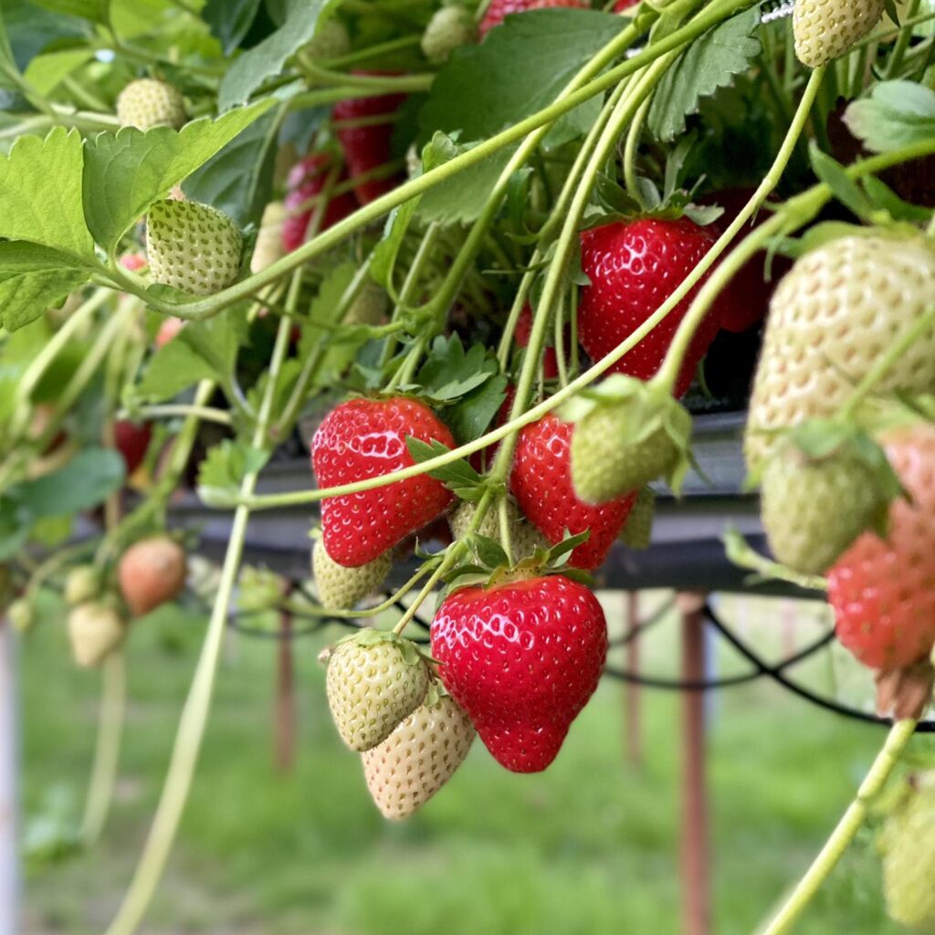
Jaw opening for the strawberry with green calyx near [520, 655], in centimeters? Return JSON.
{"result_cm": 3.8}
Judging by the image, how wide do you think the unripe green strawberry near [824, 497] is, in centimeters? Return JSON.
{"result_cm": 2.3}
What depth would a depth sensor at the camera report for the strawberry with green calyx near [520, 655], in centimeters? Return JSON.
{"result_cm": 35.9}
